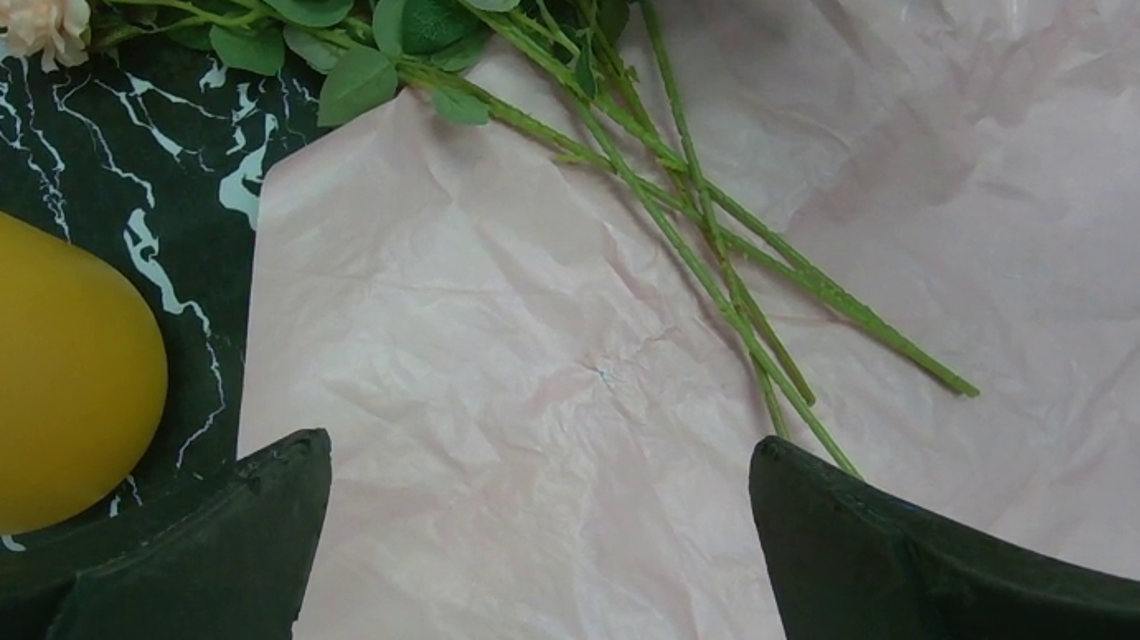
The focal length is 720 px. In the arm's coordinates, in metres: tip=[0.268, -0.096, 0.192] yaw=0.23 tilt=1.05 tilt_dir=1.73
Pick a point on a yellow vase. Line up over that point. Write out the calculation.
Yellow vase: at (14, 358)
Where the gripper would land: (497, 470)
Gap right in the image ≈ -0.148 m
Gap up in the image ≈ 0.030 m
Image right, in the arm's axes = (cos(yaw), sin(yaw)) = (cos(0.23), sin(0.23)) = (0.974, 0.228)
Image up, in the arm's axes = (-sin(yaw), cos(yaw)) = (-0.228, 0.974)
Move = gap right × image right + gap up × image up = -0.148 × (0.974, 0.228) + 0.030 × (-0.228, 0.974) = (-0.151, -0.005) m
New position = tip + move = (0.268, -0.096) + (-0.151, -0.005) = (0.117, -0.101) m
Length of the move = √((-0.151)² + (-0.005)²) = 0.151 m
Lined up before moving (within 0.02 m)? 0.151 ≥ 0.02, so no
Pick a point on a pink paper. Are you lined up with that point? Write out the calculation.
Pink paper: at (980, 119)
Where the gripper would land: (497, 470)
Gap right in the image ≈ 0.244 m
Gap up in the image ≈ 0.177 m
Image right, in the arm's axes = (cos(yaw), sin(yaw)) = (cos(0.23), sin(0.23)) = (0.974, 0.228)
Image up, in the arm's axes = (-sin(yaw), cos(yaw)) = (-0.228, 0.974)
Move = gap right × image right + gap up × image up = 0.244 × (0.974, 0.228) + 0.177 × (-0.228, 0.974) = (0.197, 0.228) m
New position = tip + move = (0.268, -0.096) + (0.197, 0.228) = (0.465, 0.132) m
Length of the move = √(0.197² + 0.228²) = 0.301 m
Lined up (within 0.02 m)? 0.301 ≥ 0.02, so no
